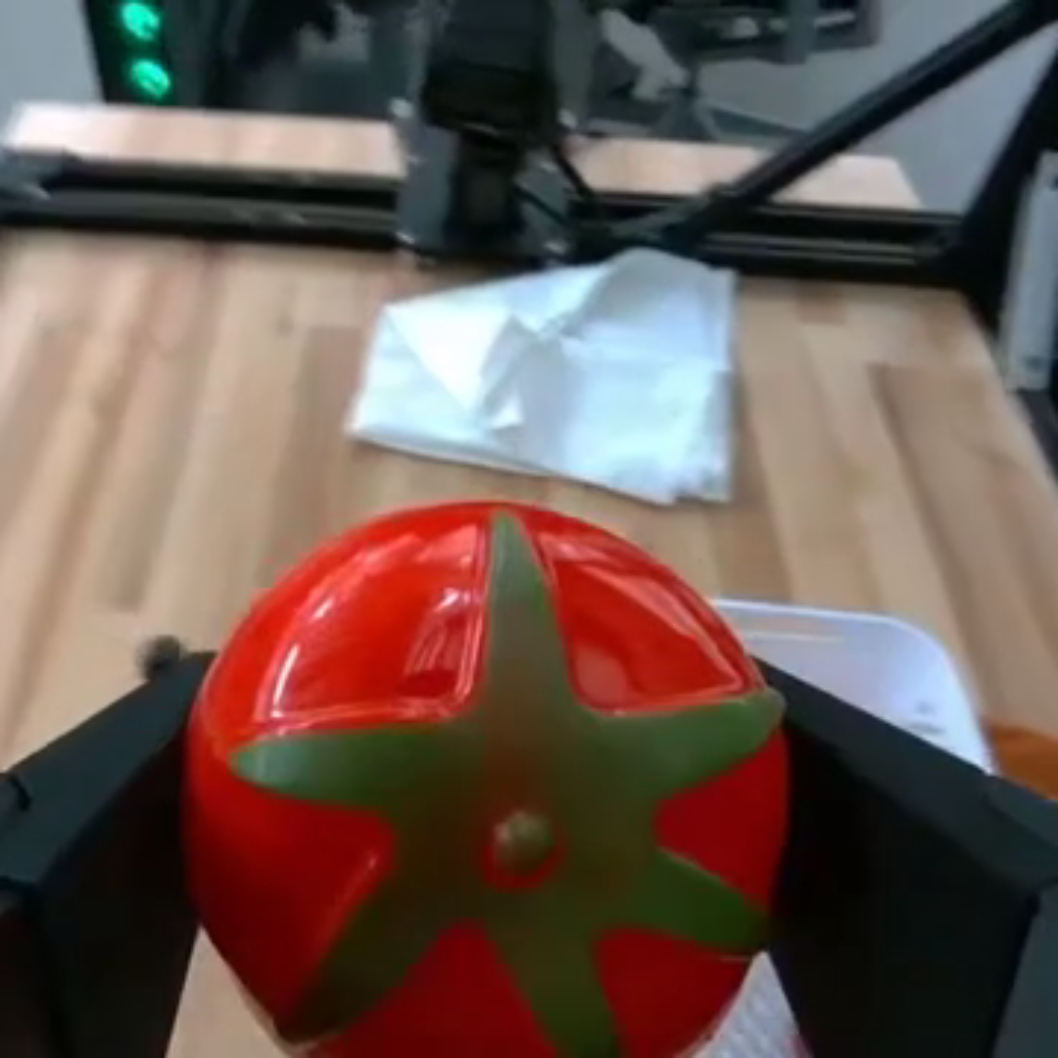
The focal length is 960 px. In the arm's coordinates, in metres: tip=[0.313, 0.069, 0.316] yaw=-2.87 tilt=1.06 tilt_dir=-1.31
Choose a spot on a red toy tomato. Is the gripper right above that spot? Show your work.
Red toy tomato: at (486, 777)
Going straight down, the gripper lands at: (484, 703)
Gap right in the image ~ -0.003 m
Gap up in the image ~ -0.023 m
Image right, in the arm's axes = (cos(yaw), sin(yaw)) = (cos(-2.87), sin(-2.87)) = (-0.963, -0.268)
Image up, in the arm's axes = (-sin(yaw), cos(yaw)) = (0.268, -0.963)
Move = gap right * image right + gap up * image up = -0.003 * (-0.963, -0.268) + (-0.023) * (0.268, -0.963) = (-0.003, 0.023) m
Goal = tip + move = (0.313, 0.069) + (-0.003, 0.023) = (0.310, 0.092) m
Length of the move = sqrt((-0.003)**2 + 0.023**2) = 0.023 m
Lined up (within 0.02 m)? 0.023 >= 0.02, so no
